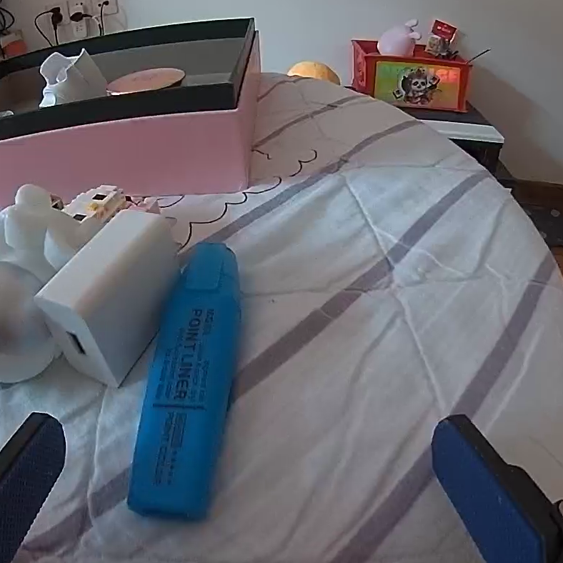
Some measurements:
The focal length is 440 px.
Input: Going from the bottom of the image toward the top, which do you get to later: the white charger or the round pink compact?
Output: the round pink compact
Input: If y increases upward from the bottom of the image, is the y of the white charger minus the y of the round pink compact negative or positive?
Output: negative
